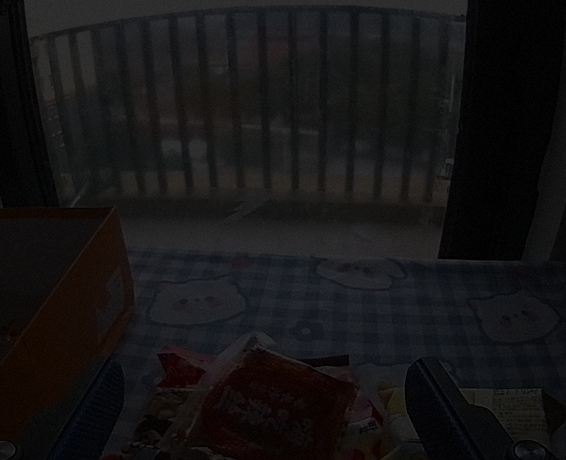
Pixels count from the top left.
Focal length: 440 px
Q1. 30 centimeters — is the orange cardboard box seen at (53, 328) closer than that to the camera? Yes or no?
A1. yes

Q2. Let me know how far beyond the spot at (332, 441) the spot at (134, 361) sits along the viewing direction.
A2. around 10.7 centimeters

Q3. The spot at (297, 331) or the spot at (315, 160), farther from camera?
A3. the spot at (315, 160)

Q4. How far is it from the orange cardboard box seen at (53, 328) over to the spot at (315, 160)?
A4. around 47.8 centimeters

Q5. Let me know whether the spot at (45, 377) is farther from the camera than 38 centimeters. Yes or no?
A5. no

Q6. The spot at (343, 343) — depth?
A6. around 36.6 centimeters

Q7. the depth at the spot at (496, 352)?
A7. around 34.6 centimeters

